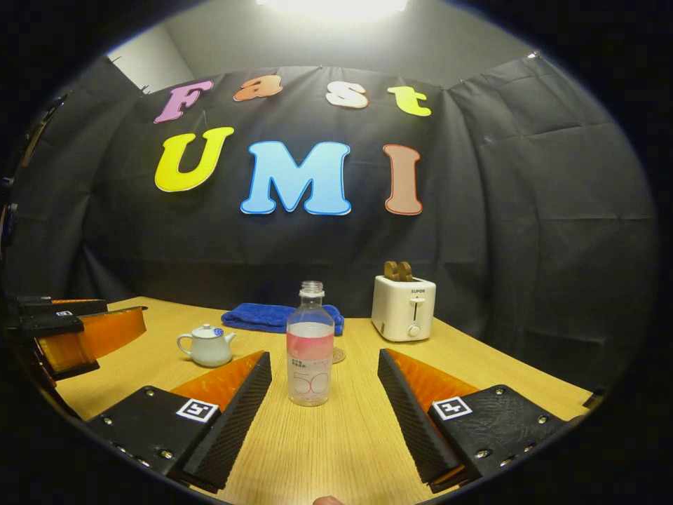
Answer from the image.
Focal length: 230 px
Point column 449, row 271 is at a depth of 28.3 inches.
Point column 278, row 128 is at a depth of 27.3 inches.
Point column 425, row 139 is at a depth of 30.1 inches.
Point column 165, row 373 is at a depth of 8.8 inches.
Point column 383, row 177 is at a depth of 28.6 inches.
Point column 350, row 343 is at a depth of 19.0 inches.
